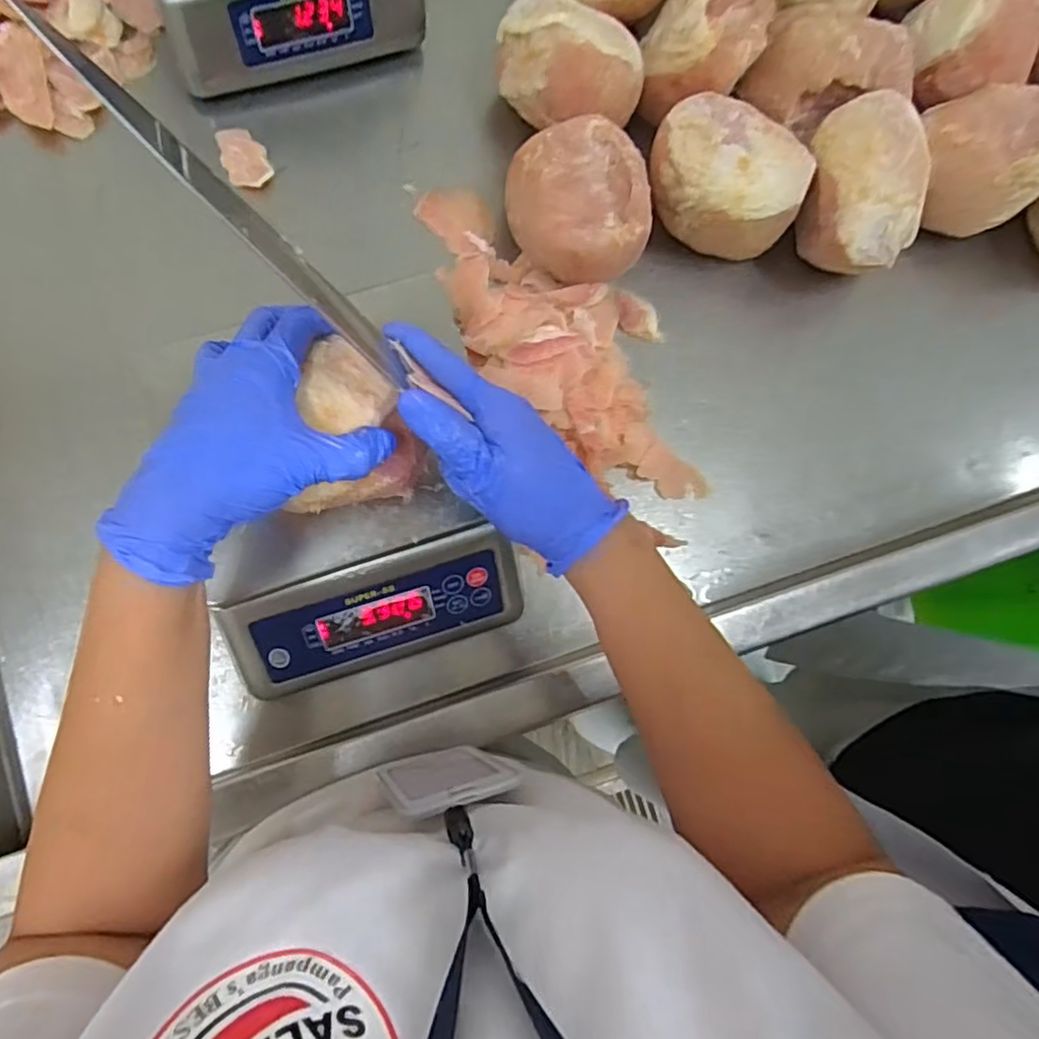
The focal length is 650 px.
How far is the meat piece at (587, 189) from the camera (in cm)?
56.9
